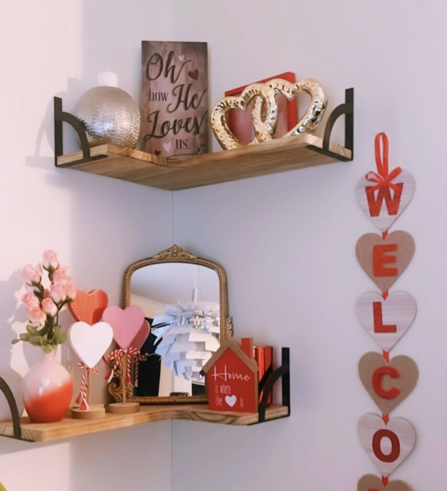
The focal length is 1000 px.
Teleop here, how wide is the pink ombre ceramic vase so I can set the jaws? -> 0.3 feet
Does the red house ornament measure wider than 0.59 feet across? Reply YES or NO. -> NO
Figure out the length of the pink ombre ceramic vase. -> 0.4 feet
Sanity check: how long is the pink rose bouquet really? -> 0.6 feet
